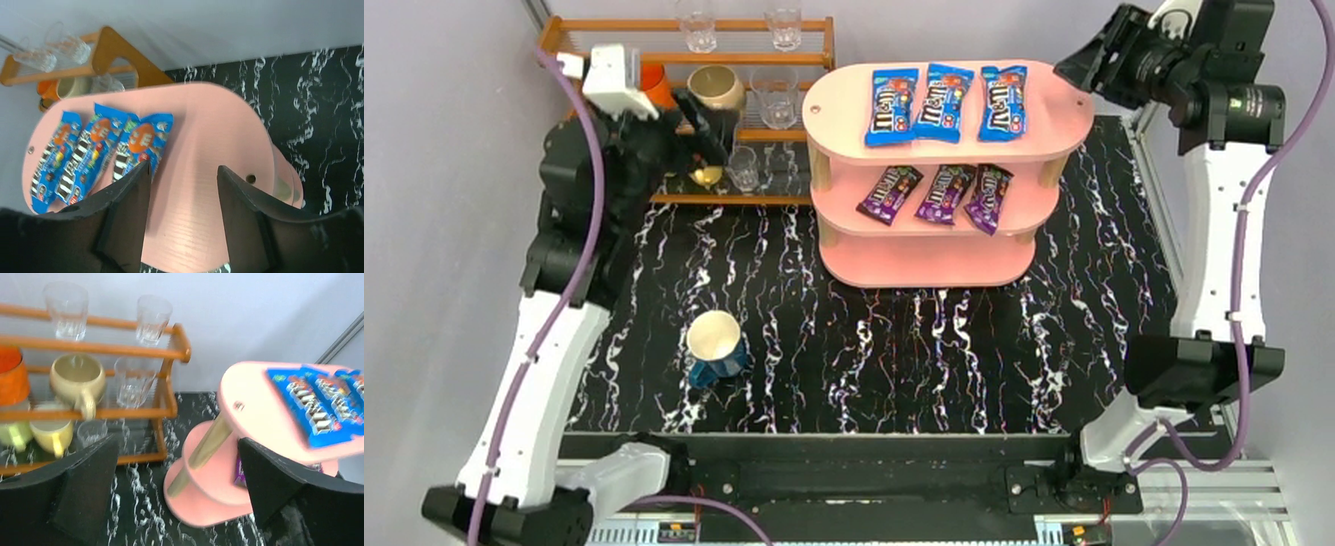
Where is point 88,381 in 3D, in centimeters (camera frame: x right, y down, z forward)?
(-18.0, -5.8, 42.1)

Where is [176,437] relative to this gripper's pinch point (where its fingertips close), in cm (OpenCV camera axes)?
(-1.7, 5.7, 51.9)

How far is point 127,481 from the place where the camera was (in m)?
0.543

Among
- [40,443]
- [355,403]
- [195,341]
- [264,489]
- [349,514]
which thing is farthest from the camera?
[195,341]

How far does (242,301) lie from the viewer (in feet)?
1.856

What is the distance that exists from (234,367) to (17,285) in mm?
423

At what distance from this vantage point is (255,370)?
0.348 metres

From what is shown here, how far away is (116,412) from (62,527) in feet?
1.354

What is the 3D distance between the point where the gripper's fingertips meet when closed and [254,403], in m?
0.181

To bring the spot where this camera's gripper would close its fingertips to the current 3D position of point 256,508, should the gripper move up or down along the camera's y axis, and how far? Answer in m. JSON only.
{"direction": "down", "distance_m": 0.031}

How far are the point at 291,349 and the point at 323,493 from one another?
82.8 centimetres

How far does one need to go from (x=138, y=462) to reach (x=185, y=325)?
0.380m

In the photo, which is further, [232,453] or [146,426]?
[146,426]

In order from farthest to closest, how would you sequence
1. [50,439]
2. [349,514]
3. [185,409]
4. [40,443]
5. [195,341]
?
[185,409], [195,341], [40,443], [50,439], [349,514]

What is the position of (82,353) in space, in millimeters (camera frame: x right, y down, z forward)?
(-191, -110, 419)

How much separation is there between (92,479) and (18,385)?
395mm

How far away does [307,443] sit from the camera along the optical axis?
0.918 ft

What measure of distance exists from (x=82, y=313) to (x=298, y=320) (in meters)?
0.616

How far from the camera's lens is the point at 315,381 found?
351 millimetres

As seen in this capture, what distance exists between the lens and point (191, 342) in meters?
0.629

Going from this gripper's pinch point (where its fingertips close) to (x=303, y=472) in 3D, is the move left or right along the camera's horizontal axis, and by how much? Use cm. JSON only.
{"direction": "right", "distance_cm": 5.1}

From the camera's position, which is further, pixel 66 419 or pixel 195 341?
pixel 195 341

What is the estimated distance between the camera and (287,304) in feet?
2.012

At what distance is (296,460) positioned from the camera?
260 millimetres

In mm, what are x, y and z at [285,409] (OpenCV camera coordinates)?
(145, -3, 310)

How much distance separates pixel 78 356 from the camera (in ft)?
1.364

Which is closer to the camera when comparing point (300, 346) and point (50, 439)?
point (50, 439)
